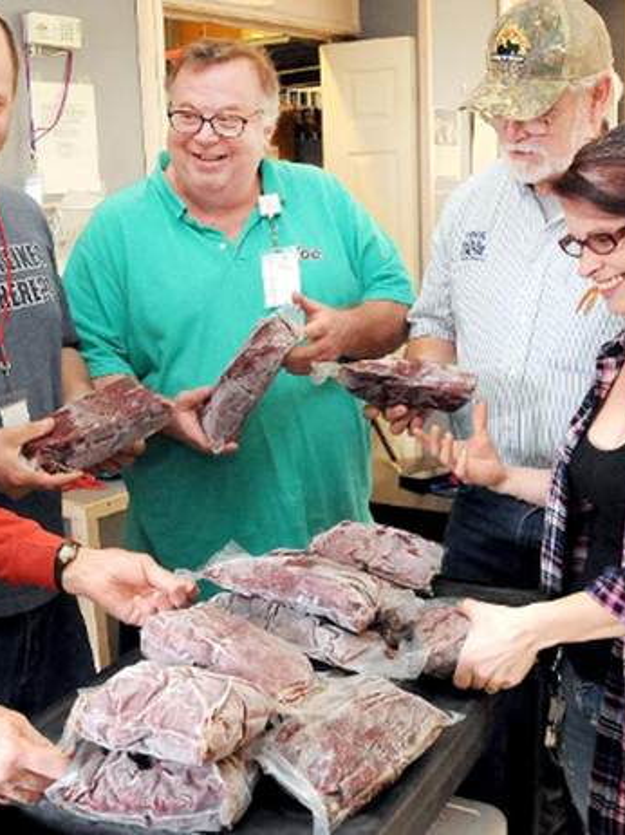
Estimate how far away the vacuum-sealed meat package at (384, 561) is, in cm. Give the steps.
Edges: (325, 530), (439, 573)
True size ≈ 19.1 cm
Size in the image = √((439 − 325)² + (573 − 530)²) = 122 px
Focal length ≈ 1000 px
Distance from the camera = focal length × true size ÷ size in the image = 1000 × 19.1 ÷ 122 = 156.6 cm
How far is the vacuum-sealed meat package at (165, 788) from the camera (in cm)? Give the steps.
Edges: (47, 789), (248, 807)
True size ≈ 20.3 cm
Size in the image = √((248 − 47)² + (807 − 789)²) = 202 px
Distance from the camera = focal length × true size ÷ size in the image = 1000 × 20.3 ÷ 202 = 100.5 cm
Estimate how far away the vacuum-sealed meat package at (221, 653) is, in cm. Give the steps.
Edges: (145, 621), (317, 679)
True size ≈ 22.2 cm
Size in the image = √((317 − 145)² + (679 − 621)²) = 182 px
Distance from the camera = focal length × true size ÷ size in the image = 1000 × 22.2 ÷ 182 = 122.0 cm
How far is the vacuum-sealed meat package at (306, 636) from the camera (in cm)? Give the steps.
Edges: (211, 602), (425, 664)
True size ≈ 30.2 cm
Size in the image = √((425 − 211)² + (664 − 602)²) = 223 px
Distance from the camera = focal length × true size ÷ size in the image = 1000 × 30.2 ÷ 223 = 135.4 cm
